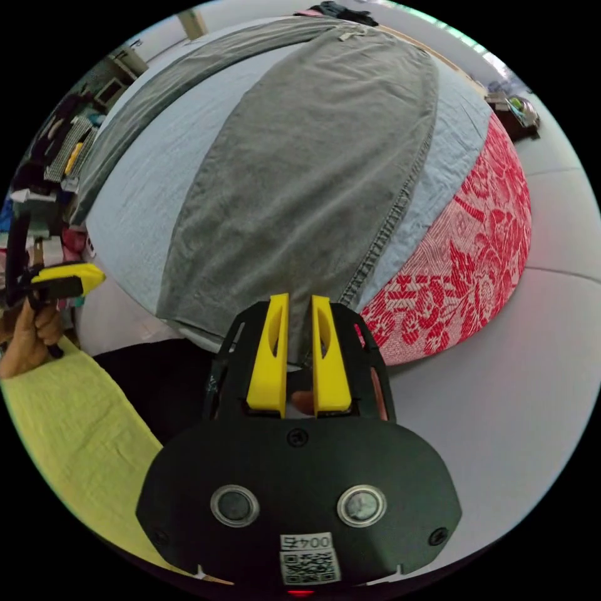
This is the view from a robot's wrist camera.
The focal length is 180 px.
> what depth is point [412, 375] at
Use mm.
500 millimeters
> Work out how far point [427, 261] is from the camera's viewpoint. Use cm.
24.7 centimeters
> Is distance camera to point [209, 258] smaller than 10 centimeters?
No
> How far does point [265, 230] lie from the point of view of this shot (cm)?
22.1 centimeters
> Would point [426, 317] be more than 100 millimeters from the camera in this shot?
Yes
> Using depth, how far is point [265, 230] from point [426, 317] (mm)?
299 millimeters
